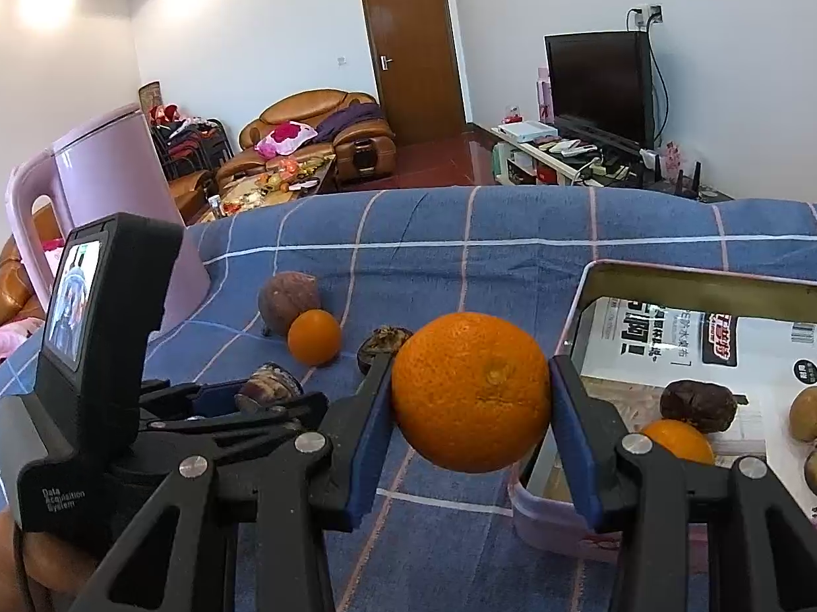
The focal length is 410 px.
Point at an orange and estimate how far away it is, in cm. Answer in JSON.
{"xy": [470, 378], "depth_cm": 9.6}
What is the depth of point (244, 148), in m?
3.452
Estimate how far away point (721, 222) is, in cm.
23.7
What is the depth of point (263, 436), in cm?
12.9
